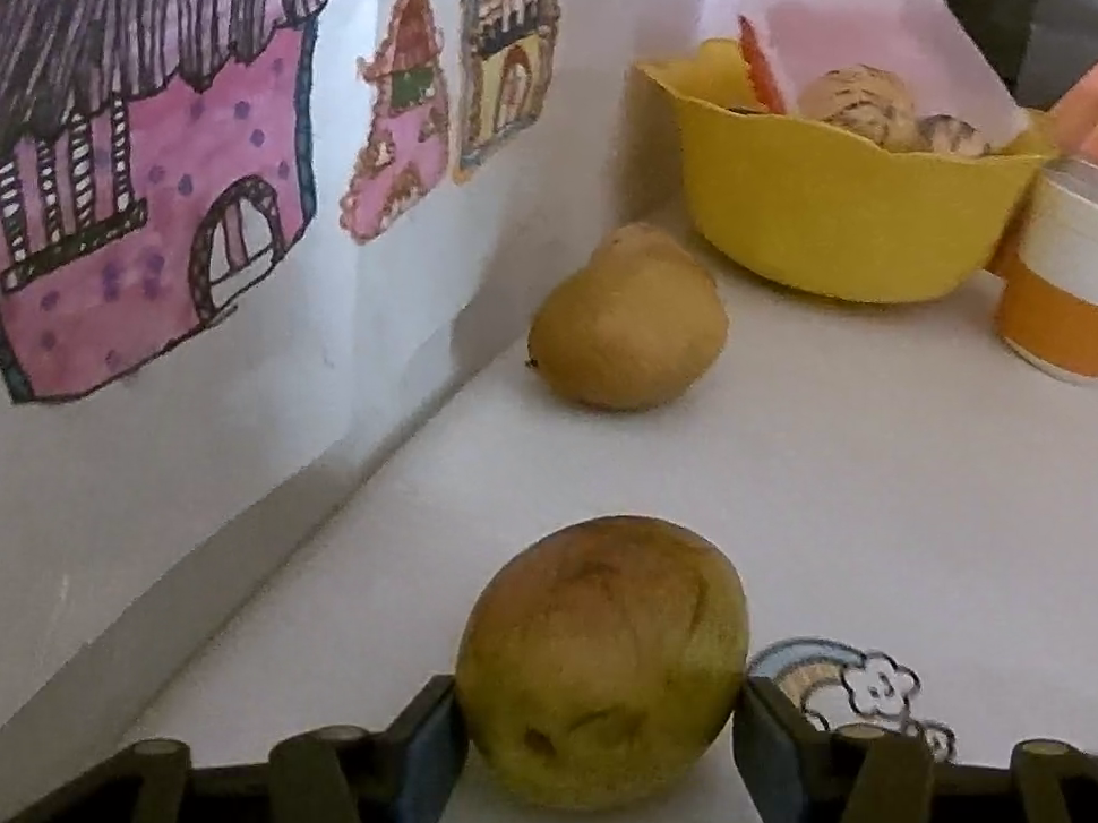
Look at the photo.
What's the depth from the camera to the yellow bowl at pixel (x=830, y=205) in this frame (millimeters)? approx. 338 mm
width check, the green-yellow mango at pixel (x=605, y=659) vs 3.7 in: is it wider nope
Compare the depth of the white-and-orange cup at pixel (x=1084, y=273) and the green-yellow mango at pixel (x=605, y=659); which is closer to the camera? the green-yellow mango
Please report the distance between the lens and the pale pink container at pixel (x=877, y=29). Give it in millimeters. approx. 356 mm
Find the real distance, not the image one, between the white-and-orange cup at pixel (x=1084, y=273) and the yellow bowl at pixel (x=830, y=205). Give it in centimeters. approx. 13.7 cm
